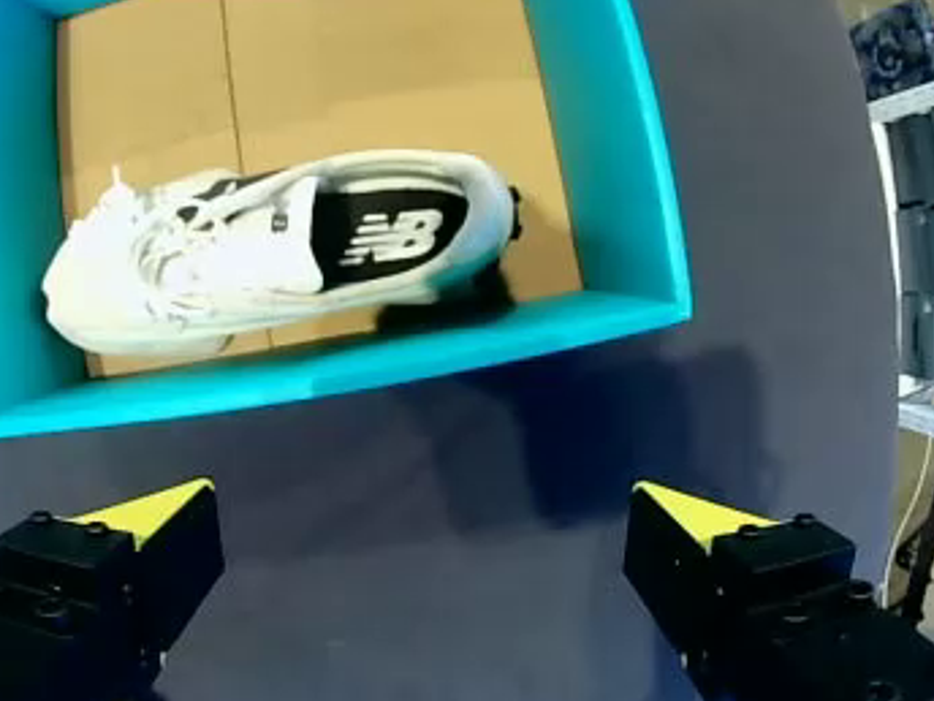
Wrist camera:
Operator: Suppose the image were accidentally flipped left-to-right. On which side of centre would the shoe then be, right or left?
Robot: right
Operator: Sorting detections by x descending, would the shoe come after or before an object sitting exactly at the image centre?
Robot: after
